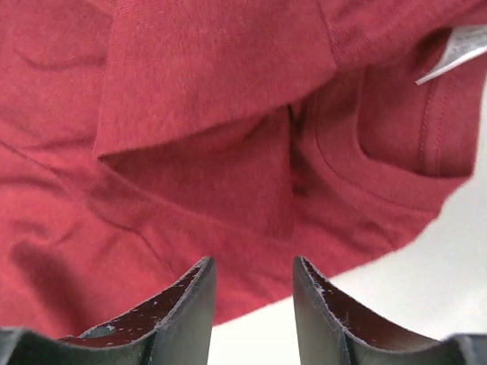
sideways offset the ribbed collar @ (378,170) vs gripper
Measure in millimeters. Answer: right by 60 mm
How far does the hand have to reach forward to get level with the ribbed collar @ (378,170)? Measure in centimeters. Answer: 5 cm
